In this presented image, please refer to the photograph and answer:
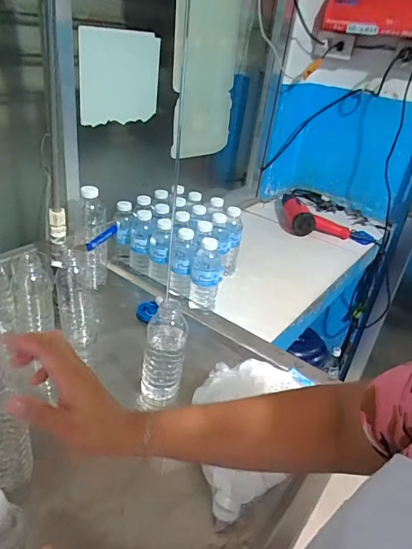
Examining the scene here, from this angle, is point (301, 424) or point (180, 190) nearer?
point (301, 424)

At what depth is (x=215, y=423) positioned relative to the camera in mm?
395

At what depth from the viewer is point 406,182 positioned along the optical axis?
4.332 feet

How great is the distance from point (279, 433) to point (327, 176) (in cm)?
125.8

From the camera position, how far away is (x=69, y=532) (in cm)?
62.2

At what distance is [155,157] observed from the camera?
1119 millimetres

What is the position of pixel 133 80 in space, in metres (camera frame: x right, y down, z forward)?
(-0.169, -0.453, 0.963)

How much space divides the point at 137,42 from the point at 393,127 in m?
0.907

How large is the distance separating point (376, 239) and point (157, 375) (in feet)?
3.204

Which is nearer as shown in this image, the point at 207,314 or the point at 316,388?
the point at 316,388

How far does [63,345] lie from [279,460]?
234mm

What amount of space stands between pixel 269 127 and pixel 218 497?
1.101 metres

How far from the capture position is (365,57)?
128.0 centimetres

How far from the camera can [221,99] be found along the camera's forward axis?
1.044 m

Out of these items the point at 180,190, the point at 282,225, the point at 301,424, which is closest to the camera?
the point at 301,424

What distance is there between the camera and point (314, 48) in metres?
1.227

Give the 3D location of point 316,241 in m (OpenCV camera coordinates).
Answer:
(0.334, -0.100, 1.241)

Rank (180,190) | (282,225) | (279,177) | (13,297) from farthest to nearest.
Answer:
(279,177)
(282,225)
(180,190)
(13,297)

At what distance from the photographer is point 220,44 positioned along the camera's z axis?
2.845ft

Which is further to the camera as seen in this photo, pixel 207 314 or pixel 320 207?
pixel 320 207

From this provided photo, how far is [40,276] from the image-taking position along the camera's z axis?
61.5 centimetres

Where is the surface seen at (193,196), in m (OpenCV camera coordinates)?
(-0.030, -0.187, 0.987)

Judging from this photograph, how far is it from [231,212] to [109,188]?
1.320 feet
